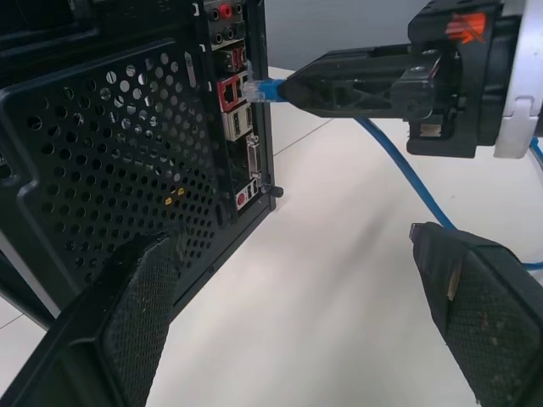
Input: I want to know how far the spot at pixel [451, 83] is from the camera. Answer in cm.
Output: 13.0 centimeters
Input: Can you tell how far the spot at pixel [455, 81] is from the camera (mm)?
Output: 128 millimeters
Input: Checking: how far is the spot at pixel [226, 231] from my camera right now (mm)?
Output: 259 millimeters
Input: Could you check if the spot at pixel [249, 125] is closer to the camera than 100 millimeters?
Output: no
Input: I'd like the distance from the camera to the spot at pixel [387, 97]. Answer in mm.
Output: 140 millimeters
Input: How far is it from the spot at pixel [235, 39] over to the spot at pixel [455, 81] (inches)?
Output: 5.3 inches
